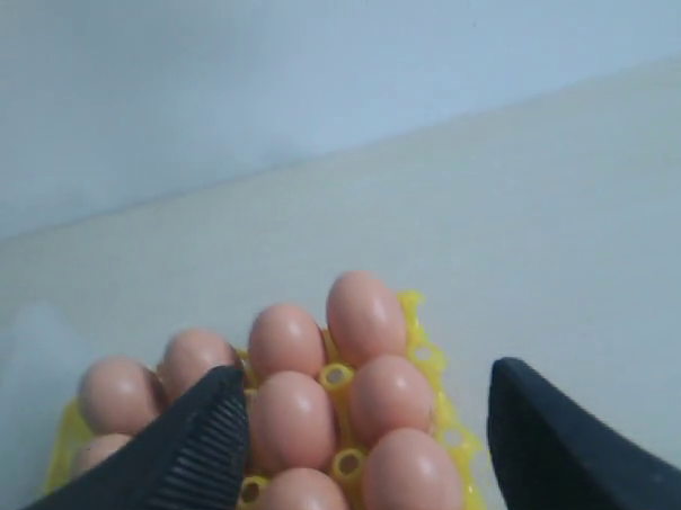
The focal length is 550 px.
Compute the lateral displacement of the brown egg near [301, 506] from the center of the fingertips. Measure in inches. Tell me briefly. Around 0.9 inches left.
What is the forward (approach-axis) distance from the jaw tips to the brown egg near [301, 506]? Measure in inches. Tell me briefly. 2.8 inches or so.
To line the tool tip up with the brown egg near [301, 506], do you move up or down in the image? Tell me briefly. Down, in its own frame.
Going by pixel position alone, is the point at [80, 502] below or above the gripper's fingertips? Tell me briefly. The point at [80, 502] appears below the gripper's fingertips in the image.
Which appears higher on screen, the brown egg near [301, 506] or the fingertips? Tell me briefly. The fingertips are higher in the picture.
